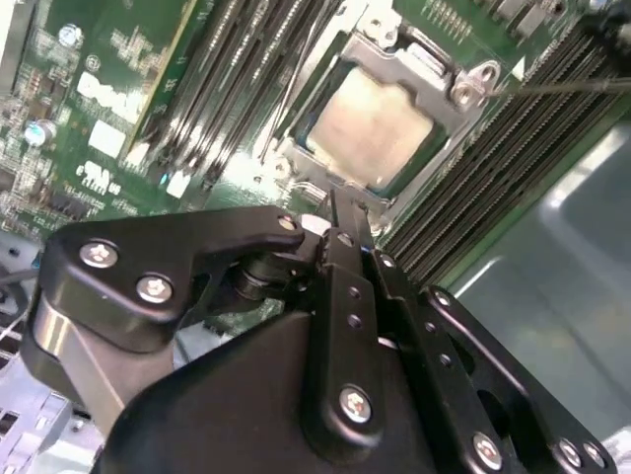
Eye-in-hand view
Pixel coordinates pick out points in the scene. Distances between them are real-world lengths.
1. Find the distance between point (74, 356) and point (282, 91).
5.2 in
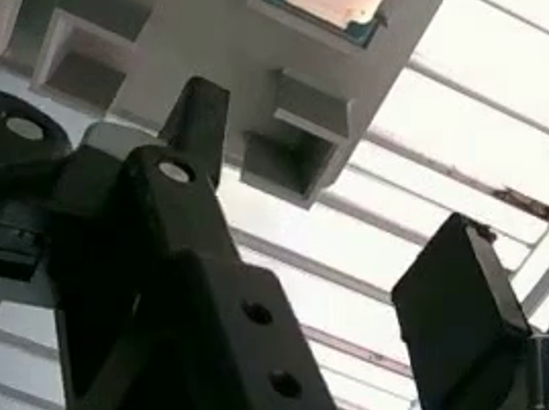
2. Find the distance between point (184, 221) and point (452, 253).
2.4 in
